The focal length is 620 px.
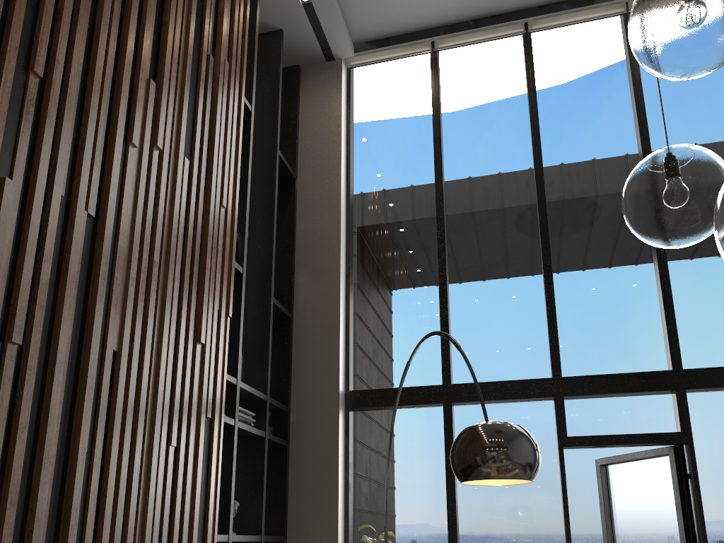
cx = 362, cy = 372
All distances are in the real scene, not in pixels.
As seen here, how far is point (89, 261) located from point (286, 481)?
9.01ft

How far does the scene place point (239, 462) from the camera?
15.1ft

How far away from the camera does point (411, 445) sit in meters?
5.06

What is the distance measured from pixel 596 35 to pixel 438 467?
414 cm

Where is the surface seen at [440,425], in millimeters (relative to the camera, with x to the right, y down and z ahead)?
(642, 438, 5042)

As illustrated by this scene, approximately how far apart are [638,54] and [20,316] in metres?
2.03

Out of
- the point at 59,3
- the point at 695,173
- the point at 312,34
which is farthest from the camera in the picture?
the point at 312,34

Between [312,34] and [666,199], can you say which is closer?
[666,199]

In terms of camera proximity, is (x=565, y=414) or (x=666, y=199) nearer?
(x=666, y=199)

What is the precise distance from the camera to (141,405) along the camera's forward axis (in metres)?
2.83

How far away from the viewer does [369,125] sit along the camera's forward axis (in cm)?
597

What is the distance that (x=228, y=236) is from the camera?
3834 millimetres

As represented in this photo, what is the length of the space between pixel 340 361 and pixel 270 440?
90 centimetres

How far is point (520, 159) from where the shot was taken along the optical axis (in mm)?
5468

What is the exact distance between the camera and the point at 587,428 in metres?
4.75

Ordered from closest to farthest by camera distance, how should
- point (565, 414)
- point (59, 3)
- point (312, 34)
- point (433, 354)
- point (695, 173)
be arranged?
point (695, 173), point (59, 3), point (565, 414), point (433, 354), point (312, 34)

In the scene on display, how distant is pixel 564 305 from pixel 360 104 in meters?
2.85

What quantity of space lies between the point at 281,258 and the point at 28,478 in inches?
141

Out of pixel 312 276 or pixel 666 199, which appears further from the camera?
pixel 312 276

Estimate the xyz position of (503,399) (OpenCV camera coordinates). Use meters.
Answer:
(1.11, 0.21, 4.86)

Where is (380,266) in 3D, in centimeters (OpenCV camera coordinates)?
(17, -95, 555)

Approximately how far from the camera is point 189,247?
3.36 m

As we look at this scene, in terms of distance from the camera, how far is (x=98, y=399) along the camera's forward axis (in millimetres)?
2581
